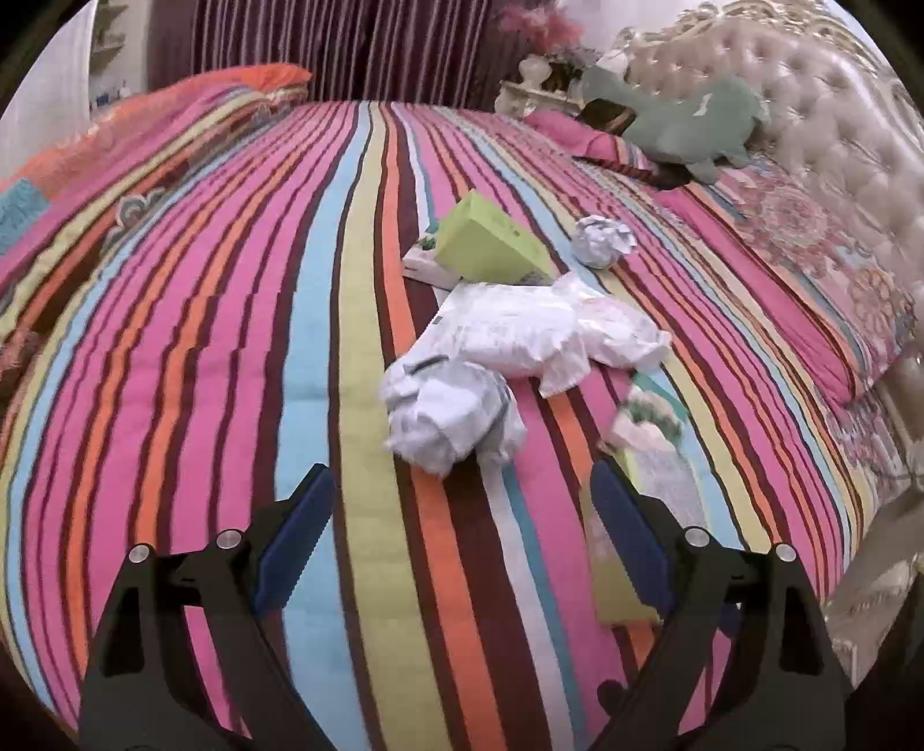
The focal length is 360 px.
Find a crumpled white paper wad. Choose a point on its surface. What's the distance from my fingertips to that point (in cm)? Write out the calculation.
Where the fingertips would meet: pixel (460, 468), depth ≈ 13.1 cm
Crumpled white paper wad: pixel (451, 410), depth ≈ 14.5 cm
Ahead = object depth - fingertip depth = 14.5 - 13.1 = 1.4 cm
Right of the fingertips ≈ -0.4 cm
Down from the fingertips ≈ -2.0 cm
Total distance = sqrt(ahead^2 + right^2 + down^2) = sqrt(1.4^2 + (-0.4)^2 + (-2.0)^2) = 2.5 cm
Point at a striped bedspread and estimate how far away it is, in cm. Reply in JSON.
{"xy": [230, 323], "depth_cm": 22.6}
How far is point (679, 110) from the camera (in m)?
0.646
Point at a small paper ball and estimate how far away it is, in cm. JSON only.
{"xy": [600, 240], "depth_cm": 33.6}
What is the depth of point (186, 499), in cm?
14.3
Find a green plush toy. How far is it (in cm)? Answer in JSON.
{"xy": [686, 127], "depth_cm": 62.5}
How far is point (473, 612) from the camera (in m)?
0.143
